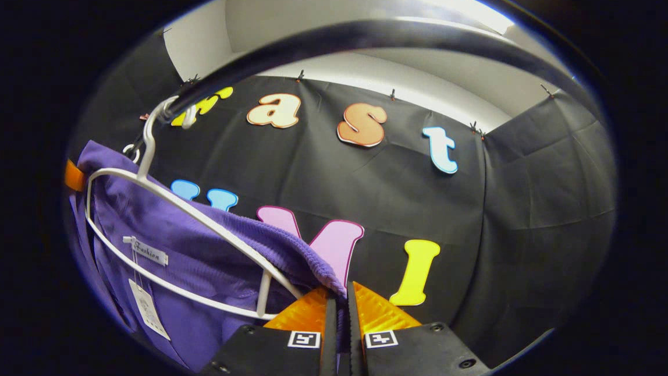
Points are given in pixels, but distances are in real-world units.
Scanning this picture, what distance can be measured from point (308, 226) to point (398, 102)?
0.809m

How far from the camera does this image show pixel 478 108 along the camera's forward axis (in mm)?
1374

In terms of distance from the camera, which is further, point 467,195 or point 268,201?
point 467,195

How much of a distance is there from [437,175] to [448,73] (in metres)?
1.704

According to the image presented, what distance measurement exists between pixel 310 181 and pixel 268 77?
73.9 cm

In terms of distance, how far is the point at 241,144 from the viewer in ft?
2.170

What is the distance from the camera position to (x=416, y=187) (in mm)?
685

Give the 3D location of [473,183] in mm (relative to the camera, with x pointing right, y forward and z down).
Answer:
(694, 743, -38)

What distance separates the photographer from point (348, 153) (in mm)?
701

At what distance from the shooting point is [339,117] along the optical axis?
753 millimetres

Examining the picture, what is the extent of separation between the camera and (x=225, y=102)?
0.719 m

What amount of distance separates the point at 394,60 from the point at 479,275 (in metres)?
2.156

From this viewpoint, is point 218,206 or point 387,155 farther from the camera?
point 387,155

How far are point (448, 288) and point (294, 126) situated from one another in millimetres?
1000

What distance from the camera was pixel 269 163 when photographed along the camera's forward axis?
65.1 centimetres

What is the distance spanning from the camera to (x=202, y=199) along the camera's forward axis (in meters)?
0.573

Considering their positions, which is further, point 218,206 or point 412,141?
point 412,141

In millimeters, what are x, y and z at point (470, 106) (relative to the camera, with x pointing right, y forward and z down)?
(1368, 1347, -964)

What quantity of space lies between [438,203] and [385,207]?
246 millimetres

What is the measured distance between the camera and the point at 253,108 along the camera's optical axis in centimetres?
72.4

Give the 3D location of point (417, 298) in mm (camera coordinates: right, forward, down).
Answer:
(315, 538, 471)
